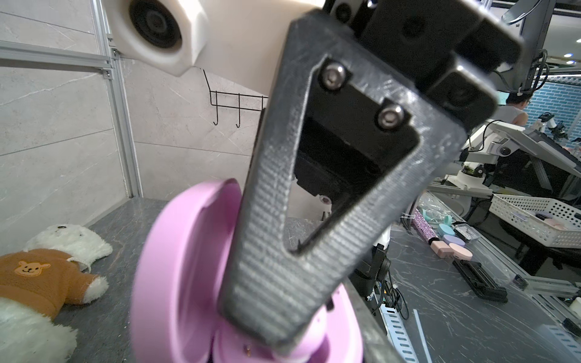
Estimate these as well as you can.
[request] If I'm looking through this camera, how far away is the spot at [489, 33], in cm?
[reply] 5.9
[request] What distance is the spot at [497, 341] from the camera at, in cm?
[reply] 42.3
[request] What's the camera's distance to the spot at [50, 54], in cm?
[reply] 47.0
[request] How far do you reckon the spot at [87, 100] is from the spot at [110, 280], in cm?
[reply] 47.5
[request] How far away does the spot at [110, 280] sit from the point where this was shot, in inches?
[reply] 17.6
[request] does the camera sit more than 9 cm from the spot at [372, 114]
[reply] Nope.
